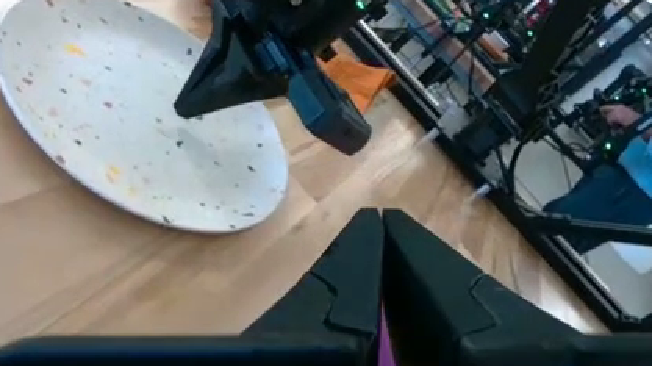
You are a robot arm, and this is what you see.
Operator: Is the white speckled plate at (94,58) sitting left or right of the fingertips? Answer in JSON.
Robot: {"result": "left"}
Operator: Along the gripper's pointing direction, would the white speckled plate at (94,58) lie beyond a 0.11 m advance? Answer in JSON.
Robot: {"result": true}
